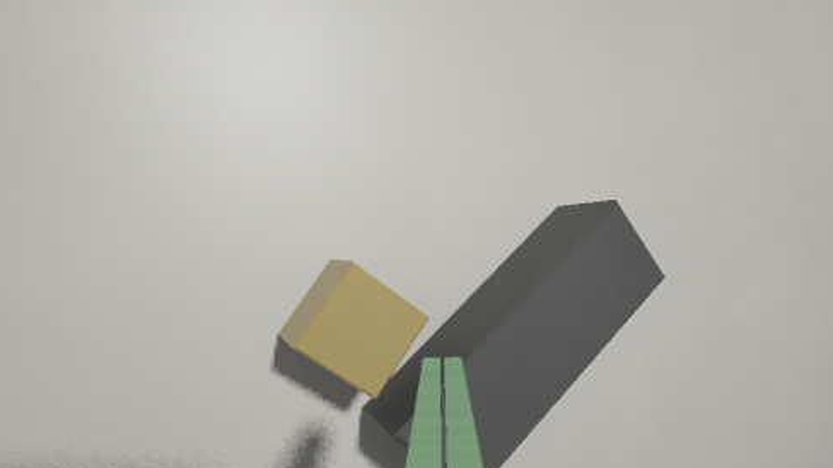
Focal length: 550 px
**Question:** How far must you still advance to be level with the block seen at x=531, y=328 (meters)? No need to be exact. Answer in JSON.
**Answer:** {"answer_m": 0.06}

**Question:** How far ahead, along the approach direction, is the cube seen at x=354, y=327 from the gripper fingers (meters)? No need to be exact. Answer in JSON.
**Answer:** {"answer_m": 0.05}

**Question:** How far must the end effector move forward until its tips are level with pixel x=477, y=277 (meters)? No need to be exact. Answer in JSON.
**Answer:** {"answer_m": 0.10}

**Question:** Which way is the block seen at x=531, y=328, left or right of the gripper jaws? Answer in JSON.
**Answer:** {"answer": "right"}

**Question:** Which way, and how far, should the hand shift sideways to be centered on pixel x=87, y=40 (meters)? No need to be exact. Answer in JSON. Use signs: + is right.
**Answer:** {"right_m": -0.10}

